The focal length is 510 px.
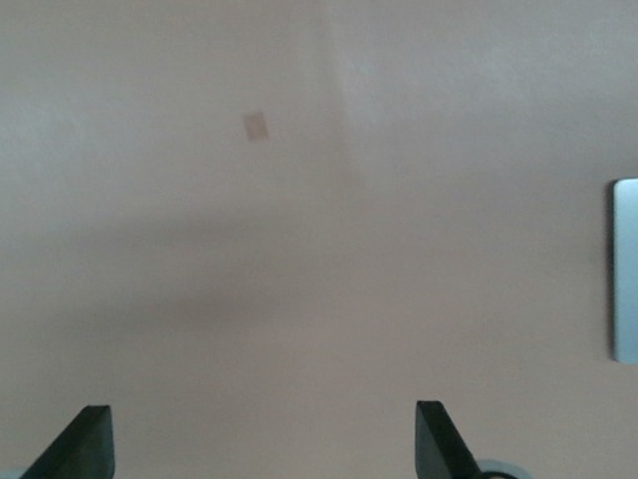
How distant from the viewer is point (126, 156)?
57.6cm

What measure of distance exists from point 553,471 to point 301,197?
44.8cm

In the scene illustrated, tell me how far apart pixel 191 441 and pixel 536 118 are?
55.8 centimetres

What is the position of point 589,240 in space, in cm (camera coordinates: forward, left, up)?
(57.5, -29.8, 0.0)

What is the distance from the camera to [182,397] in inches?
25.01

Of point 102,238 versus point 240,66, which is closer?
point 240,66

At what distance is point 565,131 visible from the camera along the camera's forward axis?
1.809 feet

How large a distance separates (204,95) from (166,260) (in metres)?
0.20

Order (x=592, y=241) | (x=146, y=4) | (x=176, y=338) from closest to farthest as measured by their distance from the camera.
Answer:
(x=146, y=4), (x=592, y=241), (x=176, y=338)

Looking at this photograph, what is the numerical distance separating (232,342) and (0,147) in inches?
14.03

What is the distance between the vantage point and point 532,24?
0.53 meters

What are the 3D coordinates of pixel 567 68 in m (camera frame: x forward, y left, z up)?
(0.538, -0.260, 0.180)

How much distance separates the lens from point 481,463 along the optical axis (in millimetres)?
634

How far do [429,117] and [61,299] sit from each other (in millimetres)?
484

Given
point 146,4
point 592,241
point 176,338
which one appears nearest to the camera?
point 146,4

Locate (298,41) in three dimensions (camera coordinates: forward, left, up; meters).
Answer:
(0.542, 0.022, 0.213)

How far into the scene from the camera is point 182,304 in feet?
2.00

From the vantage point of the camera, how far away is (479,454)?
633 mm

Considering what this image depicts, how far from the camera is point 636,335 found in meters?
0.59

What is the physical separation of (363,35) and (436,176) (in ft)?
0.56

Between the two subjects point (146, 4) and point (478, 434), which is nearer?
point (146, 4)

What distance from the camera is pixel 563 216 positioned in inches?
22.46

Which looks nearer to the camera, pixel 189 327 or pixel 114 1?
pixel 114 1
